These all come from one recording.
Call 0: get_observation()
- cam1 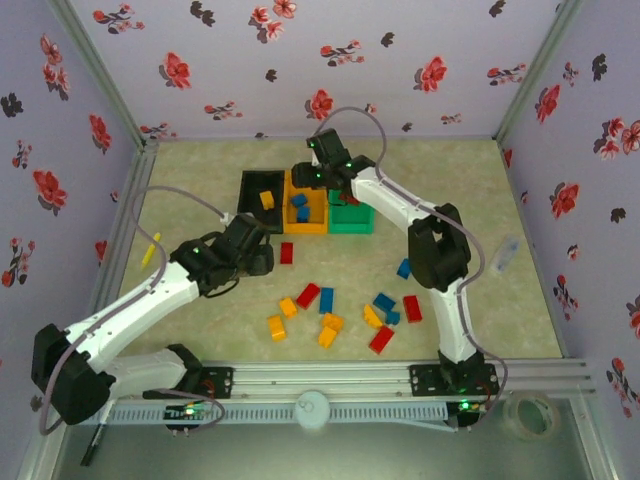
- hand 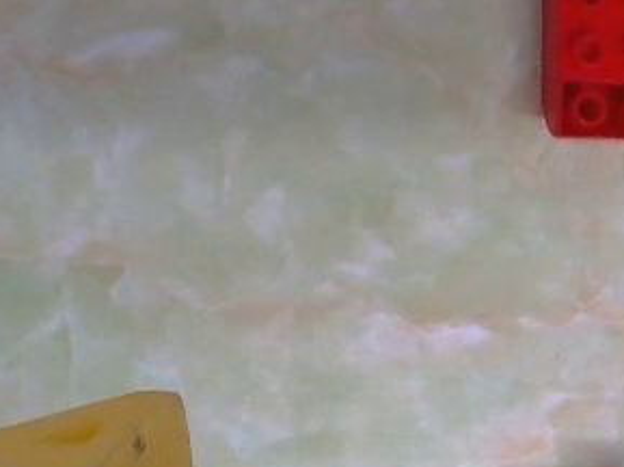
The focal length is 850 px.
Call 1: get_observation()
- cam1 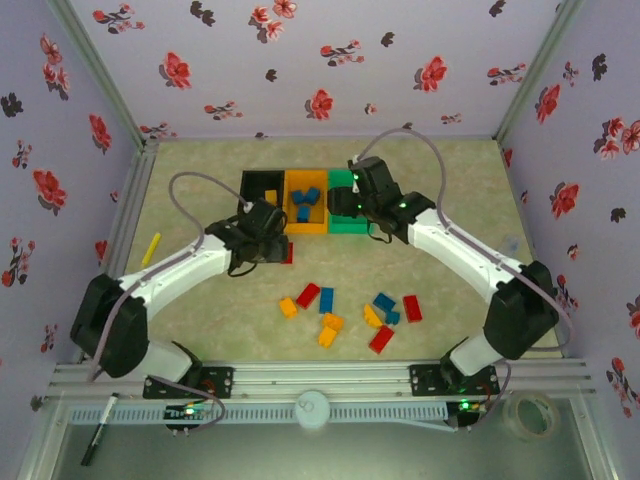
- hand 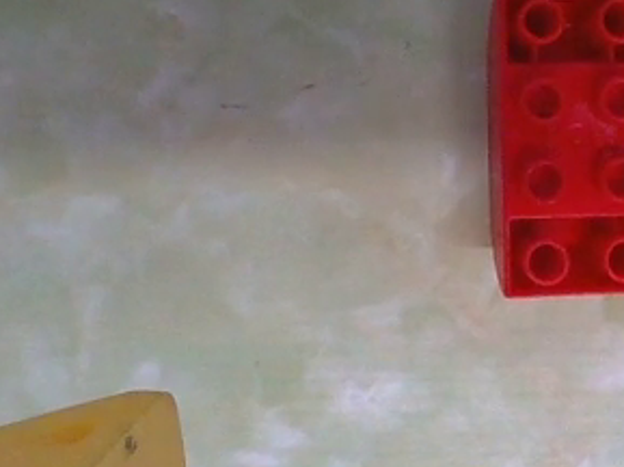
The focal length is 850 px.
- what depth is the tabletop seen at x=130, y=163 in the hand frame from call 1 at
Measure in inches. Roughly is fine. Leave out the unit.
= 8
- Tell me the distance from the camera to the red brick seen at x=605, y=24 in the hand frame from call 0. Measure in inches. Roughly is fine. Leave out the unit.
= 9
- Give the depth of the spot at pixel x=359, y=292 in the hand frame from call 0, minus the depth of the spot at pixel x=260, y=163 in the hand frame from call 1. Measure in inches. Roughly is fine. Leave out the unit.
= 2
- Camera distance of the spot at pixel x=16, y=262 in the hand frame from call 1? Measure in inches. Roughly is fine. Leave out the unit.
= 8
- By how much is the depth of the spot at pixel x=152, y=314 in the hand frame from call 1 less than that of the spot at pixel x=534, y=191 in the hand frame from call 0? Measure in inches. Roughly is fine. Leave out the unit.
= 2
